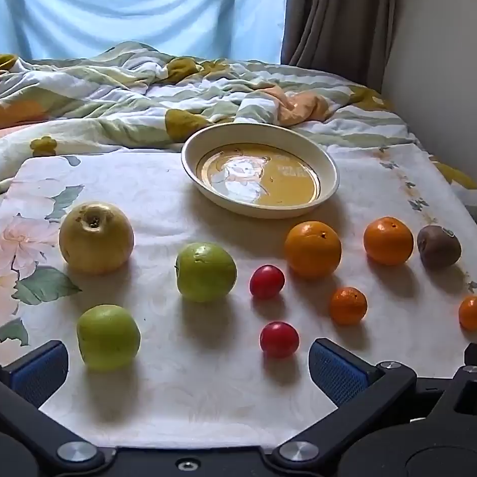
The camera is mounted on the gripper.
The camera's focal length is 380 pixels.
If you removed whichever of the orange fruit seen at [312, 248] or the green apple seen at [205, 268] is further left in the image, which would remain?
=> The orange fruit.
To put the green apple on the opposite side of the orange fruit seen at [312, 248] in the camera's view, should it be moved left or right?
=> Right.
